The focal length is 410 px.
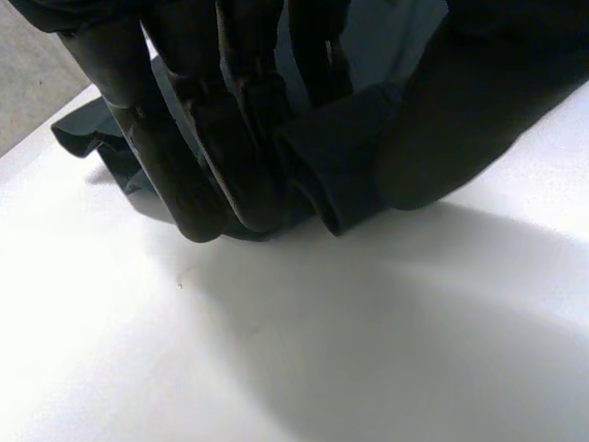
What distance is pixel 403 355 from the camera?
3.97 inches

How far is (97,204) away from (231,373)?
0.601 ft

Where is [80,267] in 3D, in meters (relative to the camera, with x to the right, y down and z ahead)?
(-0.110, 0.024, 0.211)

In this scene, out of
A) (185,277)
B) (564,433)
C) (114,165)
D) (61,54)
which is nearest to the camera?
(564,433)

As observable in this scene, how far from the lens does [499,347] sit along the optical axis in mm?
92

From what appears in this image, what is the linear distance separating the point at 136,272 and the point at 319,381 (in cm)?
11.1

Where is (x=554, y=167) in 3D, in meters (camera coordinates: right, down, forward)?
(0.079, -0.016, 0.121)

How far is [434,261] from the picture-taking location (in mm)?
116

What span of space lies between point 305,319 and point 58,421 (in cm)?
9.6

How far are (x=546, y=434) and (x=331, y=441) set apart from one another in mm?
46

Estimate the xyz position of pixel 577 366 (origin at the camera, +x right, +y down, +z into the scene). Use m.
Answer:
(0.061, 0.031, 0.084)

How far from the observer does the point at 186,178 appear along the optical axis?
0.396 feet

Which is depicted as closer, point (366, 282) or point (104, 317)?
point (366, 282)

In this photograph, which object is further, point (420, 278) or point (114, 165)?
point (114, 165)

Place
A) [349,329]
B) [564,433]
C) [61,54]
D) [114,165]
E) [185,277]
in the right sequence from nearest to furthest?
[564,433]
[349,329]
[185,277]
[114,165]
[61,54]

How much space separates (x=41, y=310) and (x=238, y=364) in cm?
13.2

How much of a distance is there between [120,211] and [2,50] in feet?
1.460

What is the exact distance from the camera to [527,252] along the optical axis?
0.106m

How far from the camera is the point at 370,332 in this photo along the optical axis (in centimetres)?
10.9

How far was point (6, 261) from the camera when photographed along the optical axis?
0.267 meters

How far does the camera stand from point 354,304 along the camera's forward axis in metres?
0.118

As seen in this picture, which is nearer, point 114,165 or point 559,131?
point 559,131

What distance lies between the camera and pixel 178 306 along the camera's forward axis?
154mm
